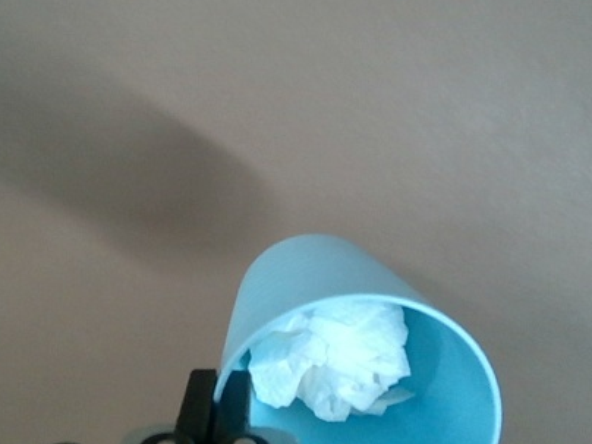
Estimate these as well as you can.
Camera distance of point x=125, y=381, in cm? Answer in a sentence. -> The camera sees point x=125, y=381 at a depth of 33.5 cm.
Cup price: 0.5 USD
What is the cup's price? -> The cup's price is 0.5 USD.
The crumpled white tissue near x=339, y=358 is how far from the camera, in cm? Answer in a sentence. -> From the lens, the crumpled white tissue near x=339, y=358 is about 18.1 cm away.
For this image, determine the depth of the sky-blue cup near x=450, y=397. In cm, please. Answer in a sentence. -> In camera coordinates, the sky-blue cup near x=450, y=397 has a depth of 17.4 cm.
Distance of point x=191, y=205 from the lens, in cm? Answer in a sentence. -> Seen from the camera, point x=191, y=205 lies at a depth of 30.4 cm.
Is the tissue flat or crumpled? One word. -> Crumpled
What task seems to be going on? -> Gripping a cup with tissue inside
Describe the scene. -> A black gripper holds the rim of a light blue cup with a crumpled white tissue inside. Behind it is a plain, greyish-beige surface with a soft shadow across the left side.
